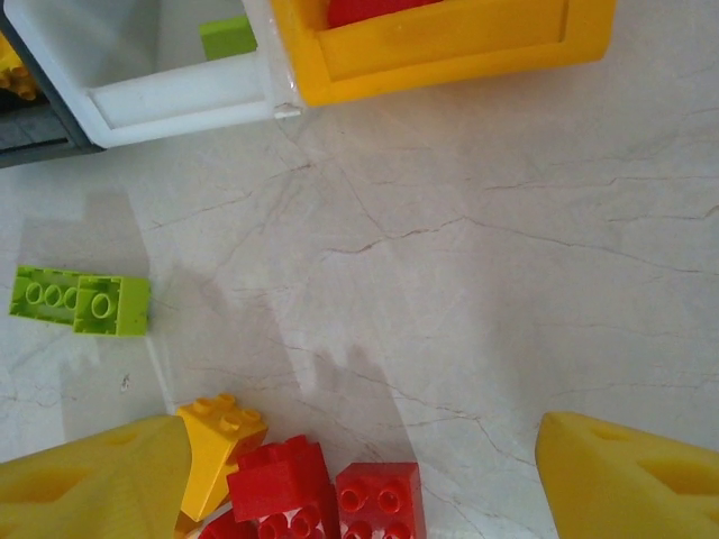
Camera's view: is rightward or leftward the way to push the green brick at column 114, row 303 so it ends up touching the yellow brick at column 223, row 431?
rightward

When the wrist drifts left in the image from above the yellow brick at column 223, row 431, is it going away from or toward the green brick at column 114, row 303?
toward

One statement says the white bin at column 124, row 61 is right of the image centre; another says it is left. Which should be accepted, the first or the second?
the second

